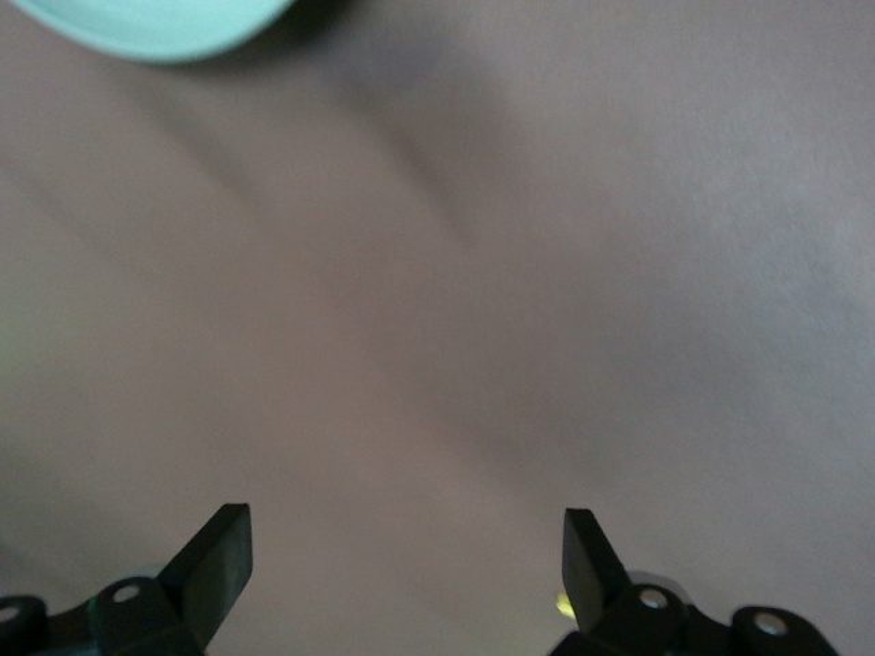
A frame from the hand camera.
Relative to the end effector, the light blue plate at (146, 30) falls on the left.
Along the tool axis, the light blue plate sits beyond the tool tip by 6cm.
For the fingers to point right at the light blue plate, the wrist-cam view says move up.
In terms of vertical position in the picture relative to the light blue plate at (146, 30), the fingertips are further down.
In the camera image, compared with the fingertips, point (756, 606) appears lower.
